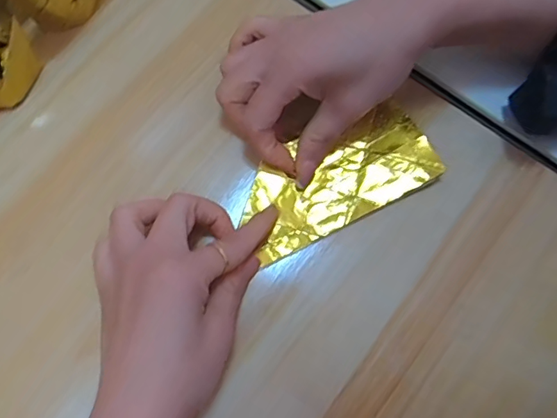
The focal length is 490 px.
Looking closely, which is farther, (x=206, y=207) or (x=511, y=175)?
(x=511, y=175)

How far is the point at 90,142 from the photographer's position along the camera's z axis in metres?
0.35

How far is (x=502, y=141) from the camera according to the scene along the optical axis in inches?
12.06

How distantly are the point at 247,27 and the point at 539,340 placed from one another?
9.73 inches

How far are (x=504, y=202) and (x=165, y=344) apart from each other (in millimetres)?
216

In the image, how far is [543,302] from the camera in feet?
0.94

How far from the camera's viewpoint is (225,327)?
0.766ft

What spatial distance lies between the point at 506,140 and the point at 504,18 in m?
0.08

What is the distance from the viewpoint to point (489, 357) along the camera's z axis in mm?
272

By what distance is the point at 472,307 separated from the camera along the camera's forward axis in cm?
28.3

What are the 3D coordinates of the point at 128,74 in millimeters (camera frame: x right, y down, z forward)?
(-111, -99, 354)

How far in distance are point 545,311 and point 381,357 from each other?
100 mm

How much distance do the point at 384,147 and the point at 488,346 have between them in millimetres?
126

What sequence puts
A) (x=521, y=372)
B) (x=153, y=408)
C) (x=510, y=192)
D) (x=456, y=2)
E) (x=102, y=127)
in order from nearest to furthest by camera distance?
(x=153, y=408)
(x=456, y=2)
(x=521, y=372)
(x=510, y=192)
(x=102, y=127)

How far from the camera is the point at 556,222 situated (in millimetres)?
300

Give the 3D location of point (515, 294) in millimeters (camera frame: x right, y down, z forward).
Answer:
(136, 49, 288)

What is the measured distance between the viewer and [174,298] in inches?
8.79

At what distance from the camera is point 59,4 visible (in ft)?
0.98

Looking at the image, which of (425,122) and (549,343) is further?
(425,122)

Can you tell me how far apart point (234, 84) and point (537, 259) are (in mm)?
206

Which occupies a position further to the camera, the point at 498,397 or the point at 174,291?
the point at 498,397

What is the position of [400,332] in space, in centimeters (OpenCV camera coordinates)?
(6.8, 6.9, 27.4)

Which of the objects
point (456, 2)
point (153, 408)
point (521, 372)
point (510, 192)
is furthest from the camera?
point (510, 192)
